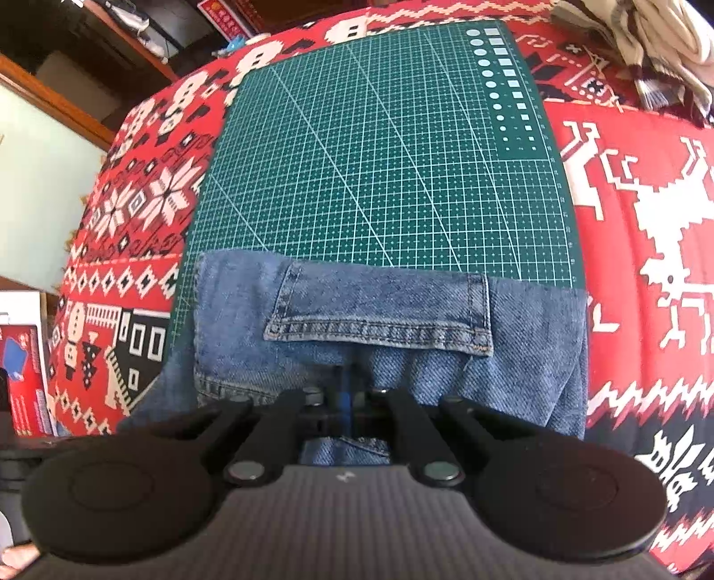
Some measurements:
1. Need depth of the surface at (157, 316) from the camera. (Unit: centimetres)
27.0 cm.
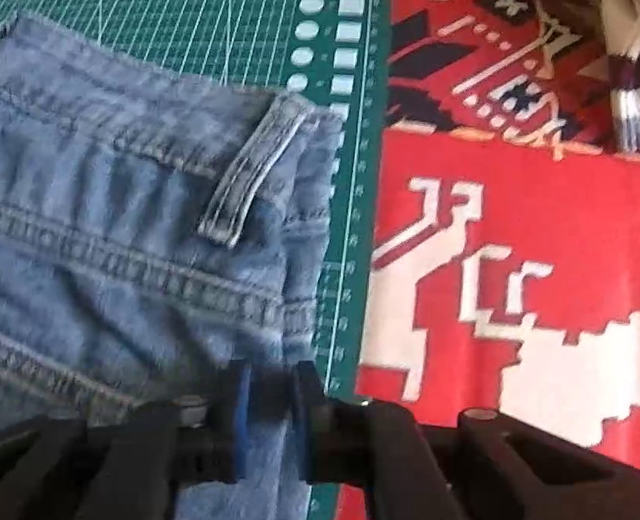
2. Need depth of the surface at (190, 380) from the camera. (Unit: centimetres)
17.2 cm.
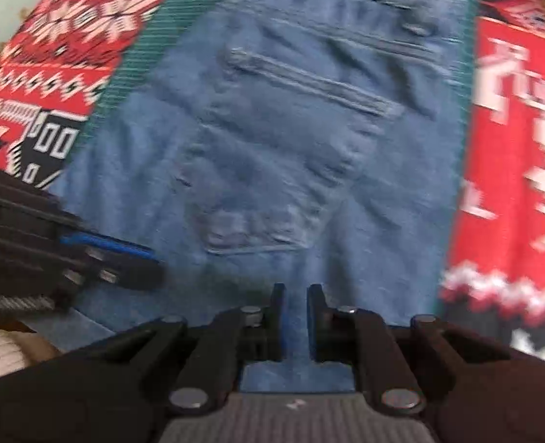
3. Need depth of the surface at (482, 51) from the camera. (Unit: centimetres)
21.2 cm.
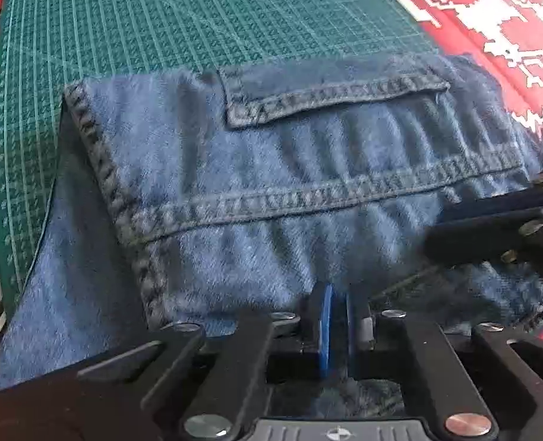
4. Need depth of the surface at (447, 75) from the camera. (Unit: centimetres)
23.0 cm.
